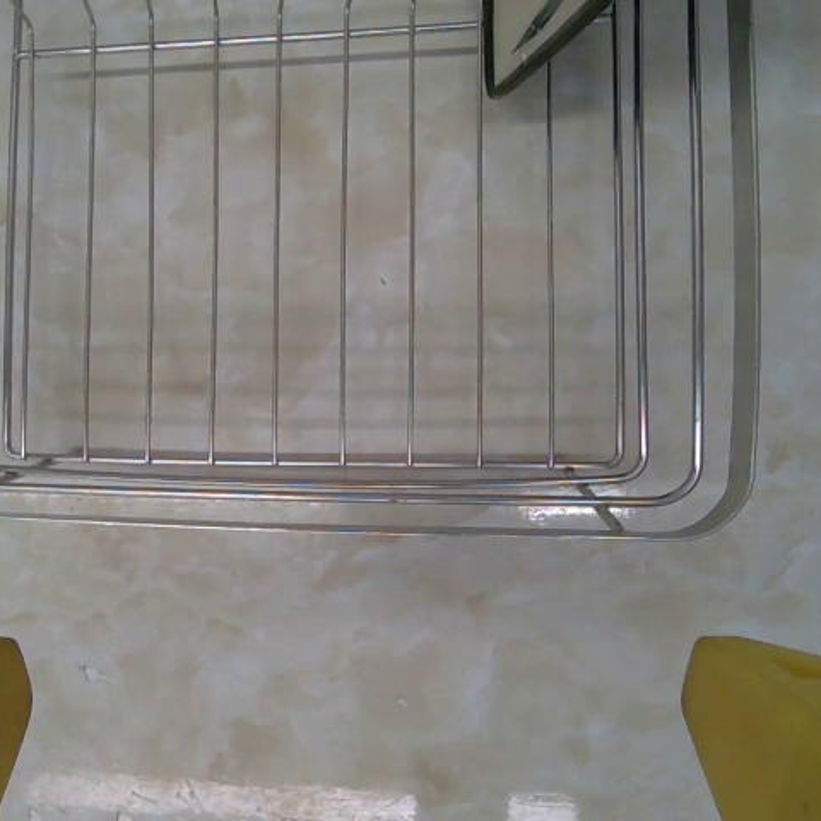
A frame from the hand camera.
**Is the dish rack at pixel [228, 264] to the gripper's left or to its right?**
Left.

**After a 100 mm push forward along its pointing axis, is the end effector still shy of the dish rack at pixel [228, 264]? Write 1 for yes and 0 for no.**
1

